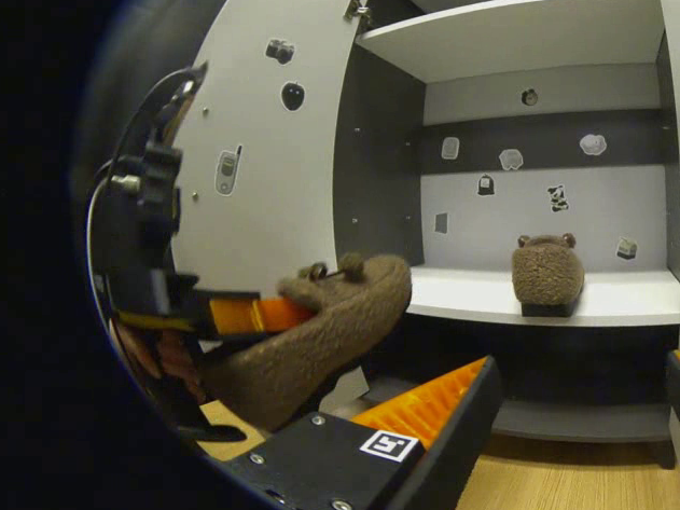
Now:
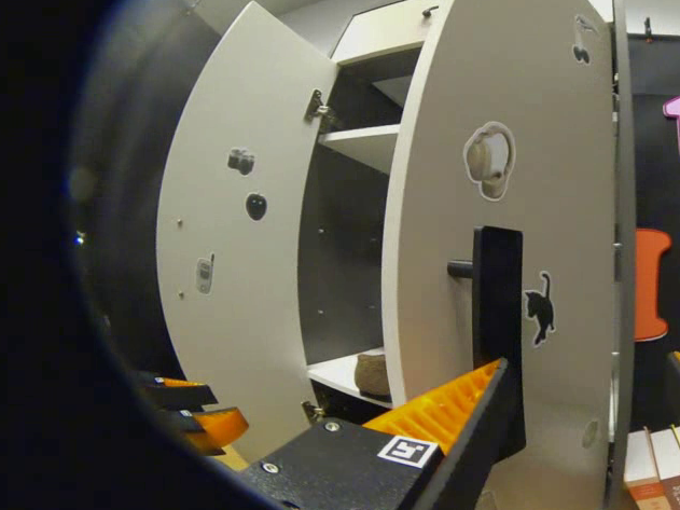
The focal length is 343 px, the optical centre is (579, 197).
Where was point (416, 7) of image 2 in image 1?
out of view
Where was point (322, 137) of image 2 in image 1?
[360, 35]
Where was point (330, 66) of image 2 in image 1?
out of view
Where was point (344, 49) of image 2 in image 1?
out of view
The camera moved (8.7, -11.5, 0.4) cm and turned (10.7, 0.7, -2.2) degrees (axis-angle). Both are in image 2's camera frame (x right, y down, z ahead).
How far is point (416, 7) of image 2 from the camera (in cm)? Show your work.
Same point in image 1: out of view, so can't triangulate
Depth by eye ≈ 45.1 cm
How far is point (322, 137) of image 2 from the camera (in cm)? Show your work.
Same point in image 1: (360, 35)
Lens distortion: too large to triangulate
Depth by eye ≈ 45.6 cm
